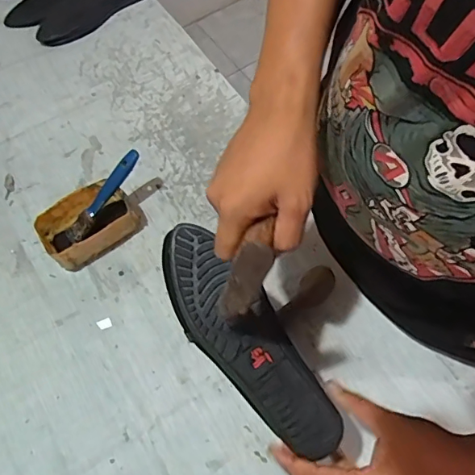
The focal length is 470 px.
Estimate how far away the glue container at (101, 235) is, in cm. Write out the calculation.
Opposite edges: (45, 251), (133, 195)
Real size across the view ≈ 14.5 cm
Size in pixels = sqrt((133 - 45)^2 + (251 - 195)^2) = 104 px
Depth = focal length * real size / size in pixels = 470 * 14.5 / 104 = 65.5 cm
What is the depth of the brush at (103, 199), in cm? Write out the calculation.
Opposite edges: (136, 150), (70, 241)
Real size across the view ≈ 15.4 cm
Size in pixels = sqrt((136 - 70)^2 + (241 - 150)^2) = 112 px
Depth = focal length * real size / size in pixels = 470 * 15.4 / 112 = 64.6 cm
